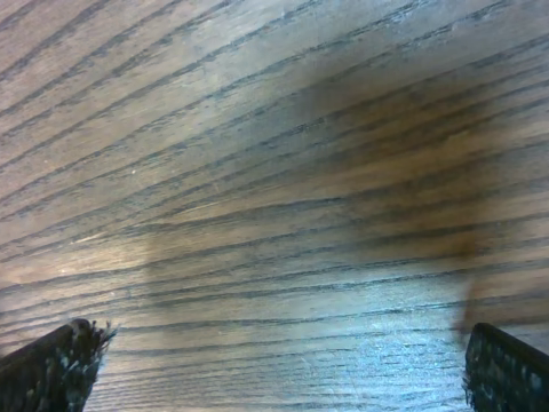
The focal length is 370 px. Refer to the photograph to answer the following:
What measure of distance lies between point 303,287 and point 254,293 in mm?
16

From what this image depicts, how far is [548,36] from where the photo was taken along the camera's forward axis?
7.6 cm

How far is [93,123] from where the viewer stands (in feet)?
0.360

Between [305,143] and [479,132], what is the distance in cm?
4.2

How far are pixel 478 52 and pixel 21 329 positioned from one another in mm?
178

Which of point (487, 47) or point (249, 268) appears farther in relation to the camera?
point (249, 268)

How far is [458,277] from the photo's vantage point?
0.097m

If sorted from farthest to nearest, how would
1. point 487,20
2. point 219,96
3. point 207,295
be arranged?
1. point 207,295
2. point 219,96
3. point 487,20

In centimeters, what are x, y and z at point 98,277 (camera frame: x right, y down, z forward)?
(-5.9, 2.4, 12.8)

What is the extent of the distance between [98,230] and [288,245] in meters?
0.063

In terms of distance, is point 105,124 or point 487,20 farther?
point 105,124

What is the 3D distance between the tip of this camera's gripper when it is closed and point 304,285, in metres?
0.019

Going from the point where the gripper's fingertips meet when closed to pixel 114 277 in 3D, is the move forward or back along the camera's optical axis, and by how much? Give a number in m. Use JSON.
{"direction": "forward", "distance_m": 0.031}

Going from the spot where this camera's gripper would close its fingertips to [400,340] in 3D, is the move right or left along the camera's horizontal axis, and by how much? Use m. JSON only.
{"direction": "right", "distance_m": 0.034}

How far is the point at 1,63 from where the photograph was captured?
11.1 centimetres

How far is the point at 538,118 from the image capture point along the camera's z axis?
0.081m

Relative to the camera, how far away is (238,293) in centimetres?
11.6

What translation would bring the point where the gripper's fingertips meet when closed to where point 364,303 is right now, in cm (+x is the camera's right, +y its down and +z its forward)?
(2.3, -0.6, 1.1)

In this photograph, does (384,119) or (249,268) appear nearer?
(384,119)

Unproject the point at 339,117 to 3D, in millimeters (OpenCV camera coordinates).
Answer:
(16, -22, 92)

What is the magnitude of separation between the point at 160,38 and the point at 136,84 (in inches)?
0.56

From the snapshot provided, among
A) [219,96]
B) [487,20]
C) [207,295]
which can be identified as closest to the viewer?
[487,20]

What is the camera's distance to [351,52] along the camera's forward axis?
8.7cm

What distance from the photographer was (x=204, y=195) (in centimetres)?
10.8

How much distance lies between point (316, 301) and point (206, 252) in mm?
36

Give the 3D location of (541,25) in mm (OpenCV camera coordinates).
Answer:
(57, -38, 75)

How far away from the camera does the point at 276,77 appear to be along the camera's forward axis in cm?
9.3
